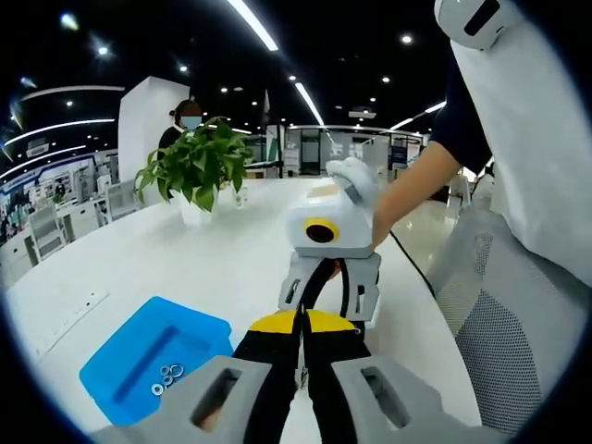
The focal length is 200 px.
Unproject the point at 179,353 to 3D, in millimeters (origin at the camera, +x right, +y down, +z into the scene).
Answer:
(-141, 155, 158)

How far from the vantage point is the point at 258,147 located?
497.5 centimetres

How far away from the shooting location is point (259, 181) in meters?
1.578

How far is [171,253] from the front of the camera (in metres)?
0.393

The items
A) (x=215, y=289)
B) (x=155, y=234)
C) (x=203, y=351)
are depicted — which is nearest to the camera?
(x=203, y=351)

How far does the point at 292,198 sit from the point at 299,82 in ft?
12.575

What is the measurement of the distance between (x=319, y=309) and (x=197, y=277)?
226mm

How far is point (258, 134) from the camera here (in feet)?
16.160

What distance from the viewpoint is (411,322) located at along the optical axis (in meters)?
0.211

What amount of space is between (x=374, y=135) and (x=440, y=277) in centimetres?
594.3

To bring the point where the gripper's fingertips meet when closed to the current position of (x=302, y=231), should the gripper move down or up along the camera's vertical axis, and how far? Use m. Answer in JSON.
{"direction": "up", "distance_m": 0.051}

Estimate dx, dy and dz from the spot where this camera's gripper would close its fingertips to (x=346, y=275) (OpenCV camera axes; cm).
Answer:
(3.9, -1.0, 5.6)

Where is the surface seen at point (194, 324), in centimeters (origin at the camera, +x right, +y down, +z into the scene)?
(-11.8, 11.5, 17.5)

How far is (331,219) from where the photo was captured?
0.145 meters

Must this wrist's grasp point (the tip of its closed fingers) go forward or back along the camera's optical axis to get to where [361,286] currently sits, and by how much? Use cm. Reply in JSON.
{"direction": "forward", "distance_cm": 4.4}

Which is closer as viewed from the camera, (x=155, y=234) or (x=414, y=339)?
(x=414, y=339)

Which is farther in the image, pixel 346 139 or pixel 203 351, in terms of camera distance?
pixel 346 139

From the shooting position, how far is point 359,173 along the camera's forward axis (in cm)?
15.1

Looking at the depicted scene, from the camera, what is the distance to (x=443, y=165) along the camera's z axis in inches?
7.76

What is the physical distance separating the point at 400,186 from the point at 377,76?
440.3 centimetres

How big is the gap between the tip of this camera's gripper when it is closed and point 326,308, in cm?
15.9

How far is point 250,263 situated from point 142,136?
307.2 centimetres

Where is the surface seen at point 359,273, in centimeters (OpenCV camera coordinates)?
(5.4, 4.6, 16.6)

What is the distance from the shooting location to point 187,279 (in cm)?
30.6

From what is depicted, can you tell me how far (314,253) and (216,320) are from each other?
12.1cm

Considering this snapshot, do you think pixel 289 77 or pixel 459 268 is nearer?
pixel 459 268

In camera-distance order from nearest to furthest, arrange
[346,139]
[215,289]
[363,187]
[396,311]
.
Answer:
1. [363,187]
2. [396,311]
3. [215,289]
4. [346,139]
